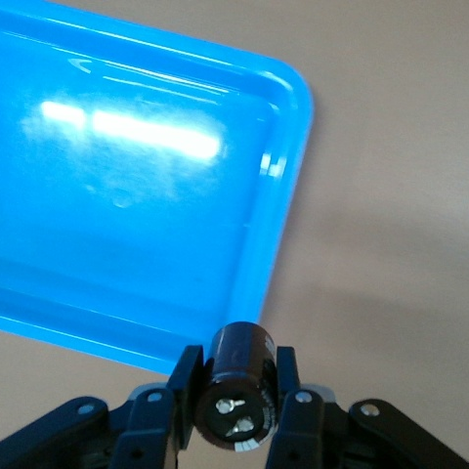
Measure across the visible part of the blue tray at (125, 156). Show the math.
Actual size ≈ 26.2 cm
Edges: (57, 343), (137, 25)
Size in pixels = sqrt((137 - 57)^2 + (343 - 25)^2) = 328 px
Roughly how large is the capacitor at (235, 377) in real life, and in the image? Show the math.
Actual size ≈ 5.0 cm
Edges: (235, 322), (235, 450)
Size in pixels = 450 - 322 = 128 px
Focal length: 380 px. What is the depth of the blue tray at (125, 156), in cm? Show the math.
Depth = focal length * actual size / size in pixels = 380 * 26.2 / 328 = 30.4 cm
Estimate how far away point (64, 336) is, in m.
0.32
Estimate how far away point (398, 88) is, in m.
0.30
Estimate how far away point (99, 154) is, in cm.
32.1
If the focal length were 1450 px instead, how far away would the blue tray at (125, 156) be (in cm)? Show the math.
Depth = focal length * actual size / size in pixels = 1450 * 26.2 / 328 = 115.8 cm
